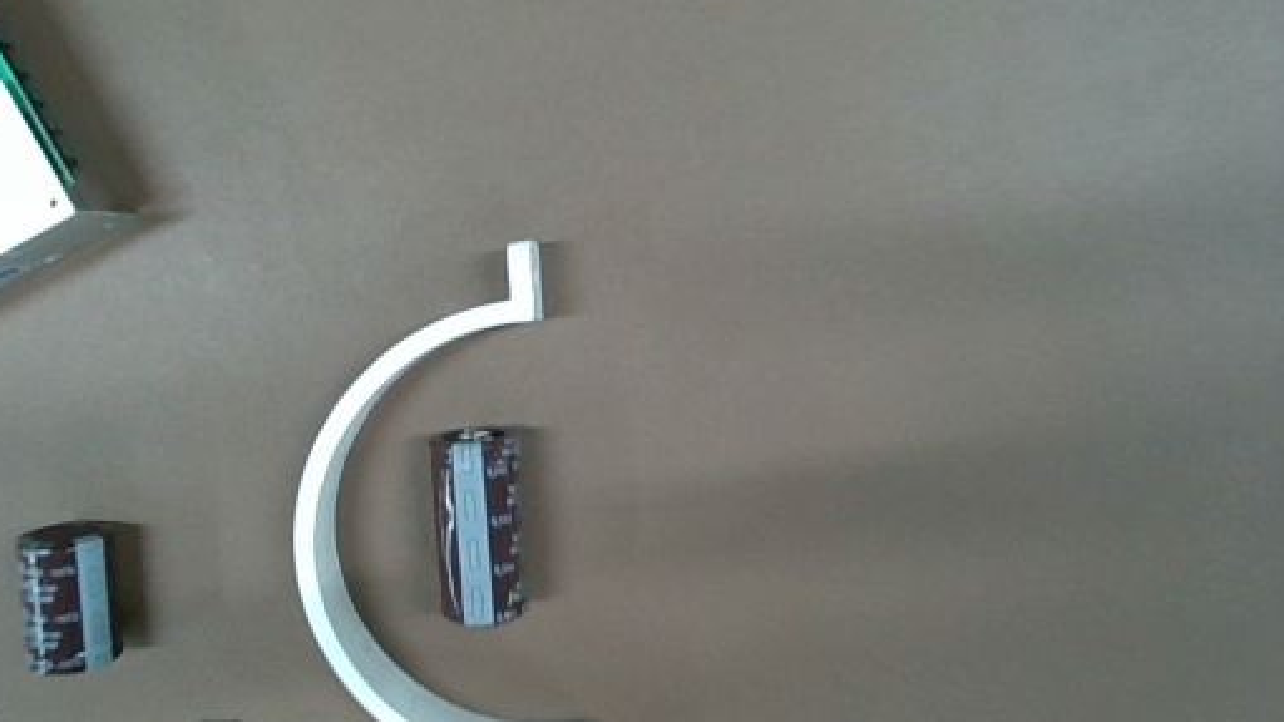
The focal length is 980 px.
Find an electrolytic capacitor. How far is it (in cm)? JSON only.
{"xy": [480, 522], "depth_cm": 31.2}
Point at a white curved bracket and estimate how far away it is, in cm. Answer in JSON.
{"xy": [319, 525], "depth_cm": 32.5}
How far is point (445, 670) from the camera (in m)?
0.352
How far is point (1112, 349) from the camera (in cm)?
32.7
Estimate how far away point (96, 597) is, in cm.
32.8
